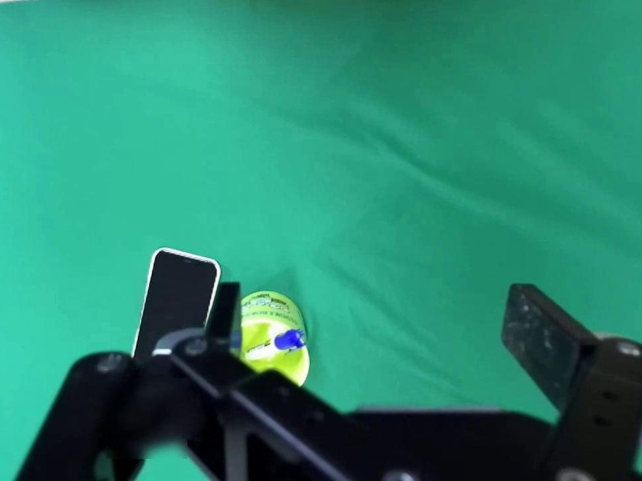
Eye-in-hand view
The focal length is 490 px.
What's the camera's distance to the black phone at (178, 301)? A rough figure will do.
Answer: 0.53 m.
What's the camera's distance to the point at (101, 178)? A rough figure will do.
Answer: 0.51 m.
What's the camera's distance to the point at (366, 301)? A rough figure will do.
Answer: 0.55 m.
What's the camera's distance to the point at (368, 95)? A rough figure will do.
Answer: 0.51 m.
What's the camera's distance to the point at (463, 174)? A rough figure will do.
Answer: 0.53 m.
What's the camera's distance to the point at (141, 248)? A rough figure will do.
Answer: 0.52 m.
